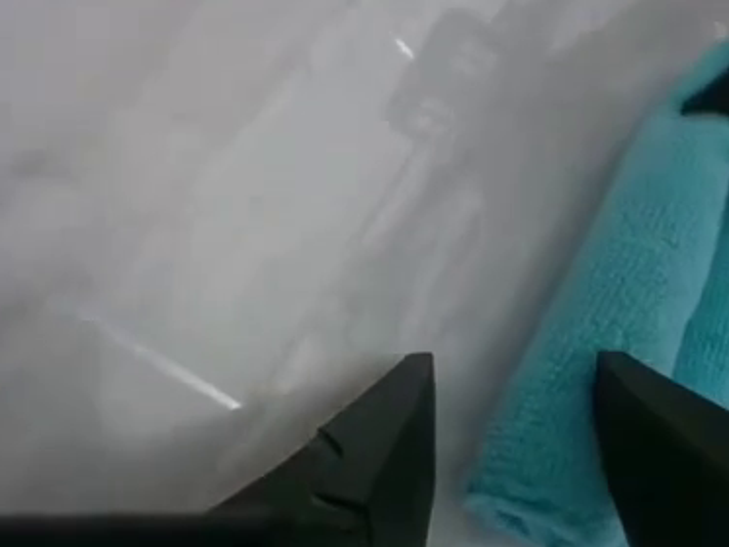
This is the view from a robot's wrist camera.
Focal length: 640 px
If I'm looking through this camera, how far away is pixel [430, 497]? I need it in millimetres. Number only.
101
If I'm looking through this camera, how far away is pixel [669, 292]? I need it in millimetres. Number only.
118
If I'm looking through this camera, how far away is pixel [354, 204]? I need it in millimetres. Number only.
110
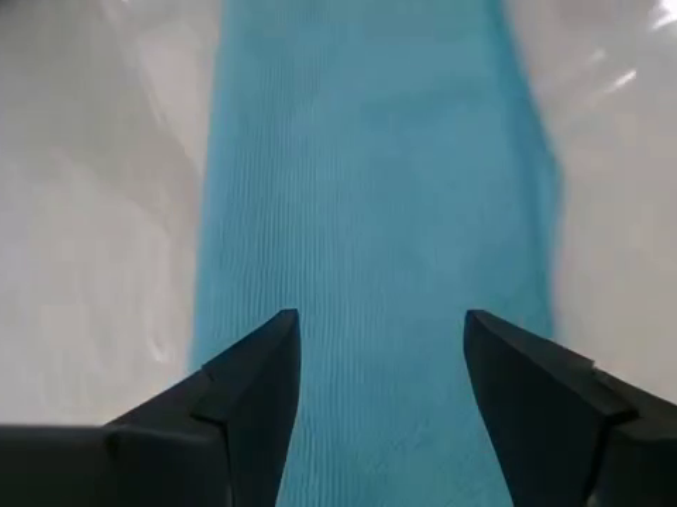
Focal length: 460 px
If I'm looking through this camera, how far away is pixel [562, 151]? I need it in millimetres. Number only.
187
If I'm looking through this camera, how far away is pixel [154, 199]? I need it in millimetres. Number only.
227
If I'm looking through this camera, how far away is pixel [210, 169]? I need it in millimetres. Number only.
224
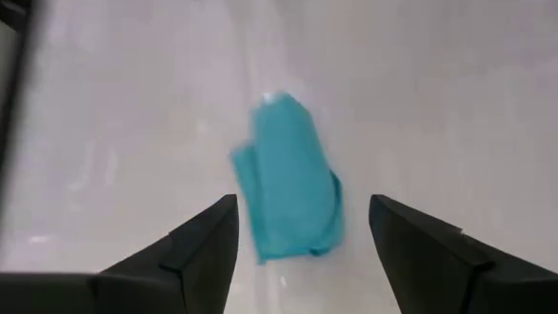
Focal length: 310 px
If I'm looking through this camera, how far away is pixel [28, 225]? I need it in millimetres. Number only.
345
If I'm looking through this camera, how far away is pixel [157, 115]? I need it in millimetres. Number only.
359
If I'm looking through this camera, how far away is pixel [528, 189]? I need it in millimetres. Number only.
270
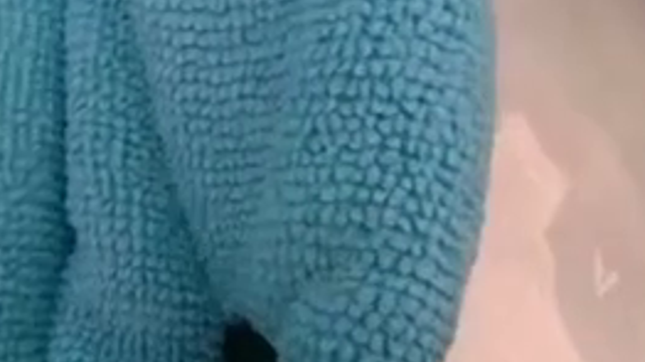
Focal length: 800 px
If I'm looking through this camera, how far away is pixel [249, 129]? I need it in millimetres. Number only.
93
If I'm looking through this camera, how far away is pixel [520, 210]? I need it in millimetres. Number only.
165
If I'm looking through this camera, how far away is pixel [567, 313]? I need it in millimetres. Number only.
164
